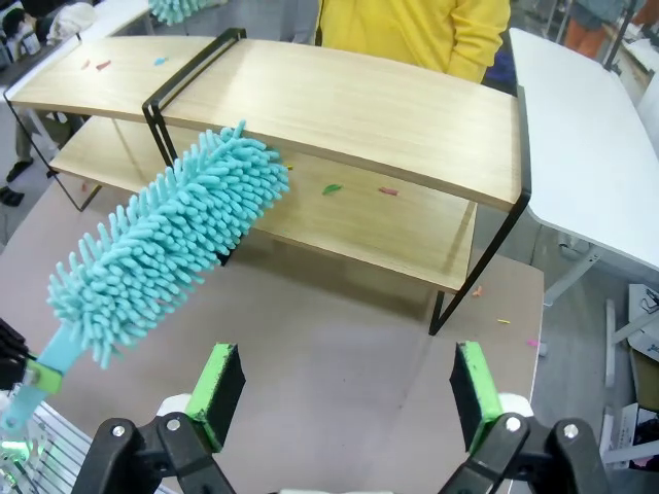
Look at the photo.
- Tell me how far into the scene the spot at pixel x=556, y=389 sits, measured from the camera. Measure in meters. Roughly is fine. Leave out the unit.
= 1.22
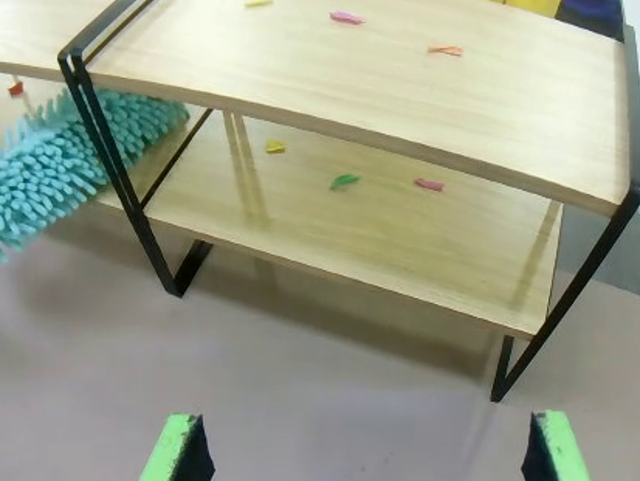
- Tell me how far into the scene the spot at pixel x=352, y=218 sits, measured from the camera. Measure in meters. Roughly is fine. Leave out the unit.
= 0.53
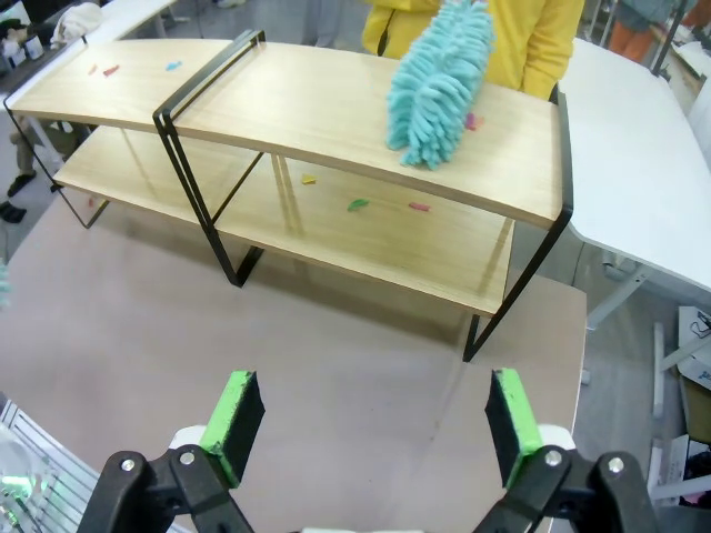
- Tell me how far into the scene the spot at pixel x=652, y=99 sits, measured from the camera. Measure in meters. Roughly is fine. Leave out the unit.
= 1.06
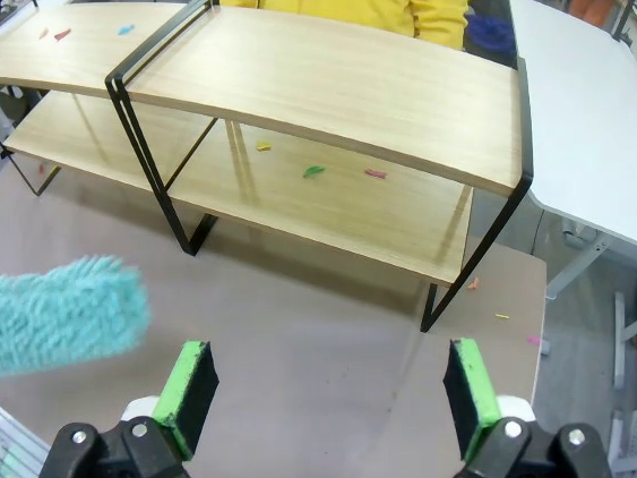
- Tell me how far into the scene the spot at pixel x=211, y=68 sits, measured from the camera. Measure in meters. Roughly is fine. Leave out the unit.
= 0.40
